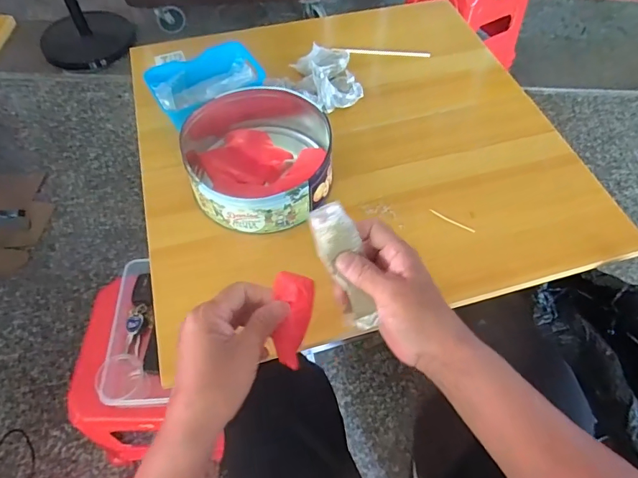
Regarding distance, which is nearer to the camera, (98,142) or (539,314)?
(539,314)

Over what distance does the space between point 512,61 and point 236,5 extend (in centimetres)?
104.0

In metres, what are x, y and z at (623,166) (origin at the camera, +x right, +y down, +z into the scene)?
(0.906, -0.215, 1.309)

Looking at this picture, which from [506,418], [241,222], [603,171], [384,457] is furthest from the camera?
[603,171]

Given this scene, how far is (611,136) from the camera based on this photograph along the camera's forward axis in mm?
1403

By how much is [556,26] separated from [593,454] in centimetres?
188.2

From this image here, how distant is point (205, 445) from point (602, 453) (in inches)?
10.99

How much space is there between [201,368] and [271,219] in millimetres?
247

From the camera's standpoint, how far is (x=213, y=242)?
58.0 cm

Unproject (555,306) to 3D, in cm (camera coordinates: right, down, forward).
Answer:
(30.8, 8.8, 57.2)

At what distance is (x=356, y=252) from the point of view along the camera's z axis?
361mm

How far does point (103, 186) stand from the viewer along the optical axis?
49.10 inches

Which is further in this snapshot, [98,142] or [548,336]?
[98,142]

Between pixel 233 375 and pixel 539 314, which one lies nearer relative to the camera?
pixel 233 375

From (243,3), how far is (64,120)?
80.6 cm

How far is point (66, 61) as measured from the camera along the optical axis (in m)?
1.51

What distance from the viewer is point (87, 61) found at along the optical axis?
1529 mm

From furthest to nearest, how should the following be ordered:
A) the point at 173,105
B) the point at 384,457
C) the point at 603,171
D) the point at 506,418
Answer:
1. the point at 603,171
2. the point at 384,457
3. the point at 173,105
4. the point at 506,418

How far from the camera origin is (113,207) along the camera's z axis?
1212 millimetres

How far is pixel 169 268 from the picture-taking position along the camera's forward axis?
0.55 meters

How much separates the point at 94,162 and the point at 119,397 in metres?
0.88

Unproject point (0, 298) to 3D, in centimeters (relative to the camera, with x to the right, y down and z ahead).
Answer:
(-77.5, 14.6, 106.9)

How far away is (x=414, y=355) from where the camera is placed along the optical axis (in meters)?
0.34
